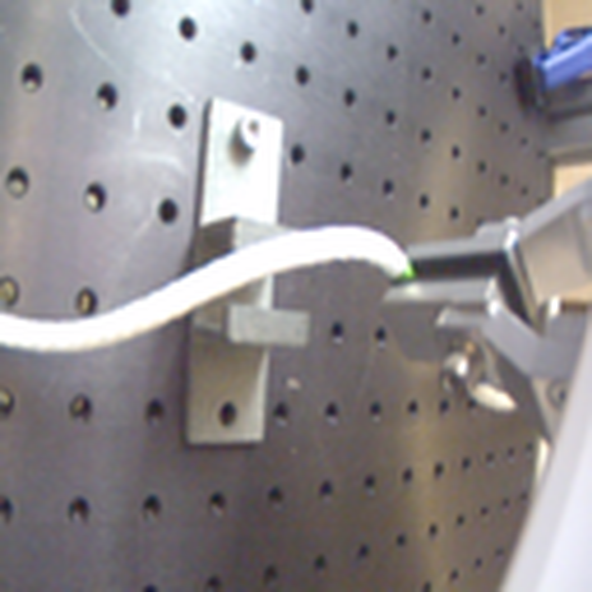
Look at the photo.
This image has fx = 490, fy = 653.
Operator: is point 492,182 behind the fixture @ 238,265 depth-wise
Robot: Yes.
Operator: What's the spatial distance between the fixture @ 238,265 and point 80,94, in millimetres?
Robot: 74 millimetres.
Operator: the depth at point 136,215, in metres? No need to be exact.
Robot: 0.15 metres.
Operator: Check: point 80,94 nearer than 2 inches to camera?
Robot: No.
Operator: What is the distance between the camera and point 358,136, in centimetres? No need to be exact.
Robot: 20 centimetres.
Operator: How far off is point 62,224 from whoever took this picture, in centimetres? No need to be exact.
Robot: 13 centimetres.
